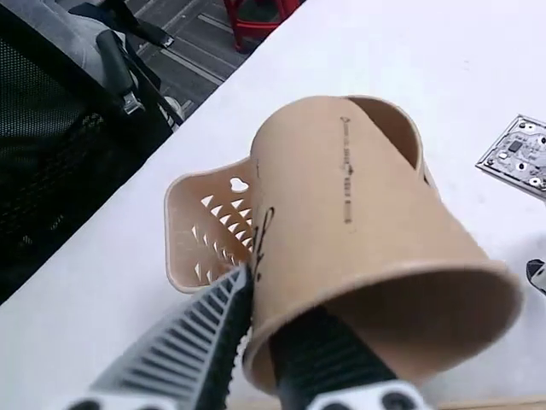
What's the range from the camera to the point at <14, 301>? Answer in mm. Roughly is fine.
430

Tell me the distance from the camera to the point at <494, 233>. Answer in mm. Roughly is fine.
319

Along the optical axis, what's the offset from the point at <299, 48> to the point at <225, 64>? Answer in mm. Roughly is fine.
966

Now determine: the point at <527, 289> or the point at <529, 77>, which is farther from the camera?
point at <529, 77>

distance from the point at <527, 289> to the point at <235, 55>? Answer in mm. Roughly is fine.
1345

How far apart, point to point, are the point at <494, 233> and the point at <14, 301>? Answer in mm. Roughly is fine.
491

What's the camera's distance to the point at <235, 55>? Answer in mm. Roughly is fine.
1440

